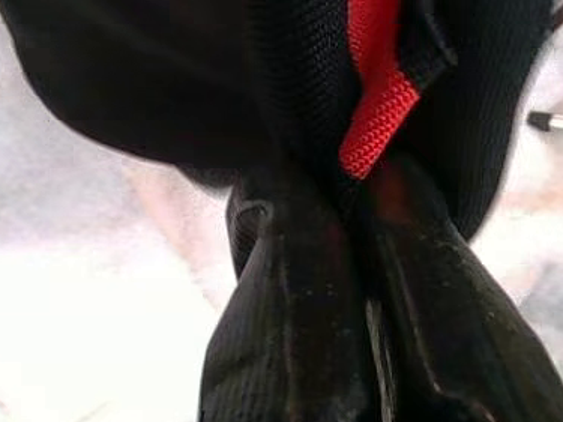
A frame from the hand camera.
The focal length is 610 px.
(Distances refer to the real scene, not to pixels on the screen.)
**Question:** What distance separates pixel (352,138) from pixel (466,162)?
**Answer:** About 0.8 inches

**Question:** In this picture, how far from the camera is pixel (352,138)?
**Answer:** About 3.3 inches

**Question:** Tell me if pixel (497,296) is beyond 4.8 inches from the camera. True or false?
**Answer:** False

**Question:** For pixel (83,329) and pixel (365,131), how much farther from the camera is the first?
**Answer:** About 24.0 inches

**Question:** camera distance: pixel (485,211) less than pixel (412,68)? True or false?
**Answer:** False

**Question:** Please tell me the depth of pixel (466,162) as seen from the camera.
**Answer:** About 3.7 inches

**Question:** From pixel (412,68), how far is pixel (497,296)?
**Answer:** About 1.3 inches

